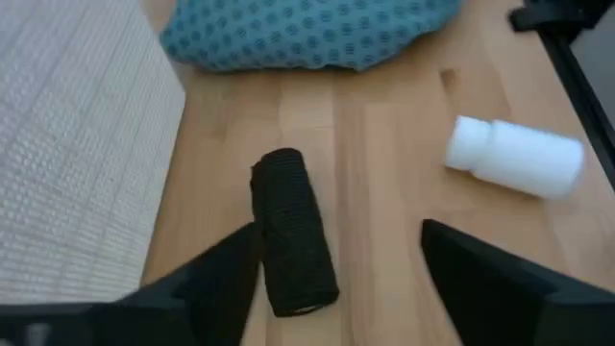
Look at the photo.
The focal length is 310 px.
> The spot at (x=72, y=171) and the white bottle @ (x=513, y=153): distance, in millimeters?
239
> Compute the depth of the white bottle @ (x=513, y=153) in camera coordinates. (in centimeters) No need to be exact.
18
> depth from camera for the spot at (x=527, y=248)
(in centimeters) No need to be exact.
19
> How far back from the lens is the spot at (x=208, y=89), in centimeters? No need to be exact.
29
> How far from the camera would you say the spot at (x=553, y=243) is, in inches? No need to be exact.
7
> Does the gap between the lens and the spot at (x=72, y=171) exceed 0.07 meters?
Yes.
